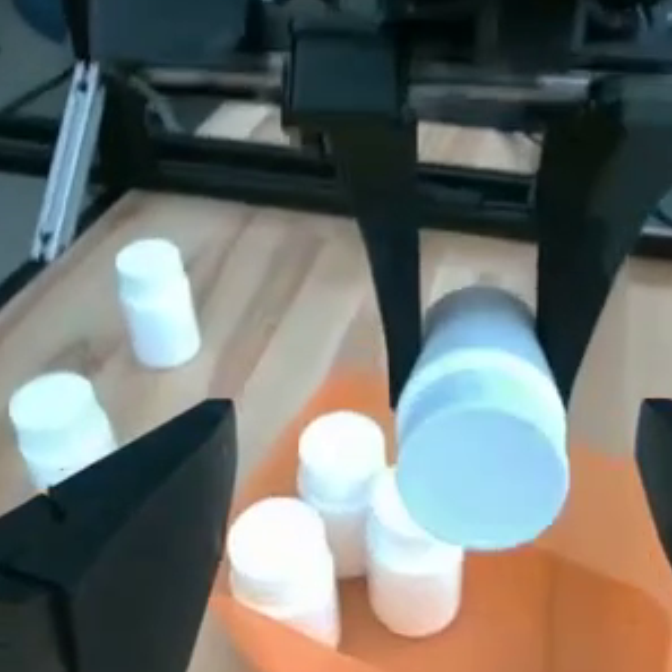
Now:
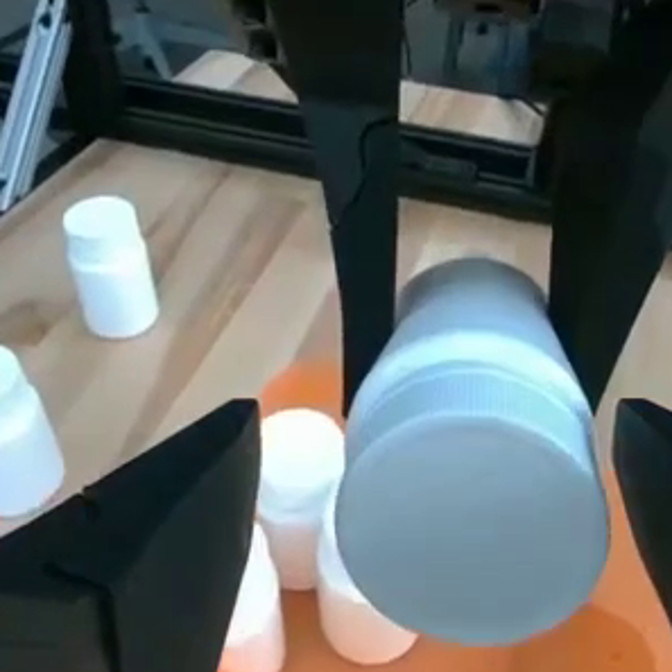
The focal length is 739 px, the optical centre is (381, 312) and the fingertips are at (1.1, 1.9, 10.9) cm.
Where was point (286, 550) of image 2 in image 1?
[340, 537]
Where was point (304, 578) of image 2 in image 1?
[356, 562]
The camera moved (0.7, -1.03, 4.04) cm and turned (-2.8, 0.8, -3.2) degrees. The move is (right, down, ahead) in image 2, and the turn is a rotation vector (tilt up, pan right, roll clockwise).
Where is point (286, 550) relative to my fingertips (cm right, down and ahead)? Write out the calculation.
Match in image 1: (340, 537)
Lens distortion: small
With the camera's turn undone = (340, 537) rotated by (2.8, -0.8, 3.2) degrees = (319, 495)
Shift in y = 495 - 550 = -55 px
Pixels from centre = 495 - 312 = 183 px
Depth = (focal length * move down - pixels from centre * move ahead) / shift = (739 * (-1.03) - 183 * 4.04) / (-55) = (-761.17 - 739.32) / (-55) = -1500.49 / (-55) = 27.3 cm
Right of the camera = (x - centre x) * depth / focal length = (286 - 381) * 27.3 / 739 = -3.5 cm
Down from the camera = (y - centre y) * depth / focal length = (550 - 312) * 27.3 / 739 = 8.8 cm
Offset = (right, down, depth) - fingertips = (-3.5, 8.8, 27.3) - (1.1, 1.9, 10.9) = (-4.6, 6.9, 16.4) cm
Would closing now pinch that exact spot? no
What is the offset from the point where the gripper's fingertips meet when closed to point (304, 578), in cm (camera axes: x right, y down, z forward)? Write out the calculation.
Match in image 1: (356, 562)
Lens distortion: small
With the camera's turn undone = (356, 562) rotated by (2.8, -0.8, 3.2) degrees = (333, 521)
Shift in y = 521 - 578 = -57 px
Pixels from centre = 521 - 312 = 209 px
Depth = (focal length * move down - pixels from centre * move ahead) / shift = (739 * (-1.03) - 209 * 4.04) / (-57) = (-761.17 - 844.36) / (-57) = -1605.53 / (-57) = 28.2 cm
Right of the camera = (x - centre x) * depth / focal length = (304 - 381) * 28.2 / 739 = -2.9 cm
Down from the camera = (y - centre y) * depth / focal length = (578 - 312) * 28.2 / 739 = 10.2 cm
Offset = (right, down, depth) - fingertips = (-2.9, 10.2, 28.2) - (1.1, 1.9, 10.9) = (-4.0, 8.3, 17.3) cm
Would closing now pinch that exact spot? no
